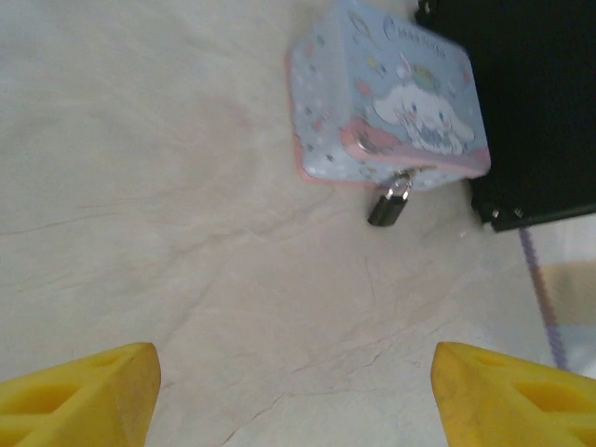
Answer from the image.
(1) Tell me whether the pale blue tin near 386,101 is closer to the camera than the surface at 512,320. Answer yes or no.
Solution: Yes
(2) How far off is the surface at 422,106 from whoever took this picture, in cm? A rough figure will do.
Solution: 30
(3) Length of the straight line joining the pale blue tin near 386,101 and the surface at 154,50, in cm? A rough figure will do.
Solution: 17
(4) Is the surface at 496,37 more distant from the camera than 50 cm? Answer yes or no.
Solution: No
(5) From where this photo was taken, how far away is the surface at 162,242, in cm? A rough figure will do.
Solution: 24
